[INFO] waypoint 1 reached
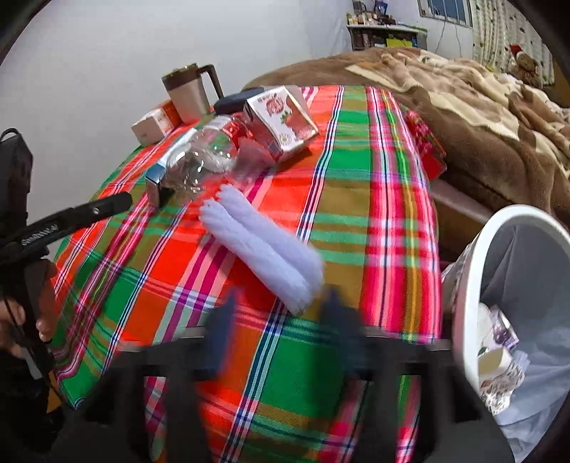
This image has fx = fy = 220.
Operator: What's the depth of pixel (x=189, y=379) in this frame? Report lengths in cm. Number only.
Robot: 5.5
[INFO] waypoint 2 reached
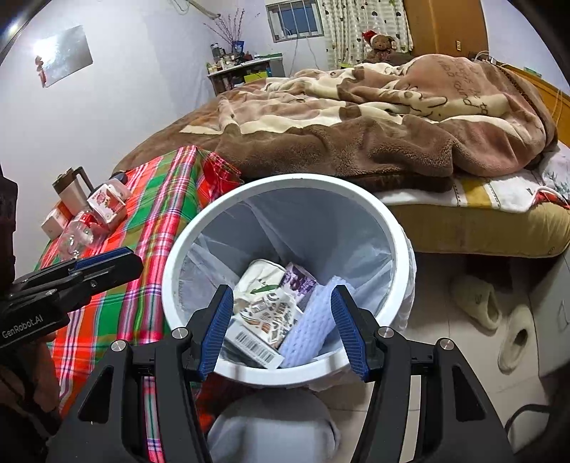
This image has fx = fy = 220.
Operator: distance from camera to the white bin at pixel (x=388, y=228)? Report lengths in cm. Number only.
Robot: 18.8
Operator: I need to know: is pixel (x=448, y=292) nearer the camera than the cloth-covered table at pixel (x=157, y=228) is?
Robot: No
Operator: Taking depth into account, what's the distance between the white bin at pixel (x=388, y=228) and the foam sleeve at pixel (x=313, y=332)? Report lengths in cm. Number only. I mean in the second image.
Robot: 12.4
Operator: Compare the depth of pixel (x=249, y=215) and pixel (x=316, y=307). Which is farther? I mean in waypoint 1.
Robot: pixel (x=249, y=215)
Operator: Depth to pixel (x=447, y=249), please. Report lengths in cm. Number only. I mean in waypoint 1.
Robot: 36.9
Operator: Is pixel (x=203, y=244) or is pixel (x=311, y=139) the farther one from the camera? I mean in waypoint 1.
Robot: pixel (x=311, y=139)
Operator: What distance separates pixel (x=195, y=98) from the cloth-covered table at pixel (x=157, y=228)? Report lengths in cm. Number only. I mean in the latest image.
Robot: 205.4
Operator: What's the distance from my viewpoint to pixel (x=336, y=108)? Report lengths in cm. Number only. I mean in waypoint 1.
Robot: 28.8
